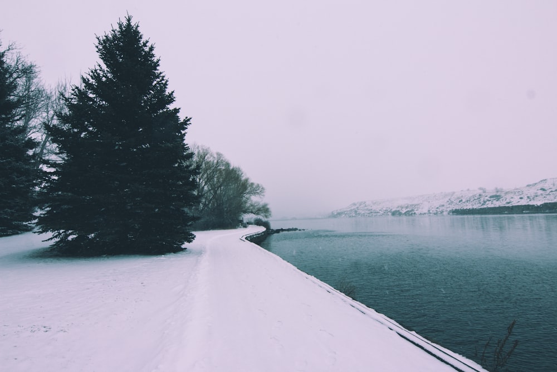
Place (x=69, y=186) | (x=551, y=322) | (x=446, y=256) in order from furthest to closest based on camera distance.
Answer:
1. (x=446, y=256)
2. (x=69, y=186)
3. (x=551, y=322)

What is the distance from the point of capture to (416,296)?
11.5 metres

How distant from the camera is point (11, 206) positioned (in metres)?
16.0

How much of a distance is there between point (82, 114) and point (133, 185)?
4513mm

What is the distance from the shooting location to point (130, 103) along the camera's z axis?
13.1m

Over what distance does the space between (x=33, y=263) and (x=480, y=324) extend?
17.8 metres

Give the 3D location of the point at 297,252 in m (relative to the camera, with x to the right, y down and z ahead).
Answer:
(1.95, 6.99, 25.88)

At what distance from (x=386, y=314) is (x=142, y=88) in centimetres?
1626

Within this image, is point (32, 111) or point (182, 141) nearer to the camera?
point (182, 141)

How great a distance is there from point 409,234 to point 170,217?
141 ft

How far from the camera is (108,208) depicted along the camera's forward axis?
12.1 meters

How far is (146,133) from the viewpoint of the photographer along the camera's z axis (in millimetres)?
13234

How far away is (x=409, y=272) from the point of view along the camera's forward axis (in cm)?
1605

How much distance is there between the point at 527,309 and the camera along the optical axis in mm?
9938

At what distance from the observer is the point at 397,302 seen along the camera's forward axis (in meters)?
10.9

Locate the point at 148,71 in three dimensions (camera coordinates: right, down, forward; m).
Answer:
(-7.30, -6.44, 13.95)

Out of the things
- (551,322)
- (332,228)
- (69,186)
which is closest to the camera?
(551,322)

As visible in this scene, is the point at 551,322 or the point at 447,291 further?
the point at 447,291

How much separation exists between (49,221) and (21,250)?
4701 millimetres

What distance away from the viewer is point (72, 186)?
11.7 metres

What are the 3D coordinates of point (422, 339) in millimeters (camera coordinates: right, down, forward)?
(3218, 3423, 5527)

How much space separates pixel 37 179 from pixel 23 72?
1276cm
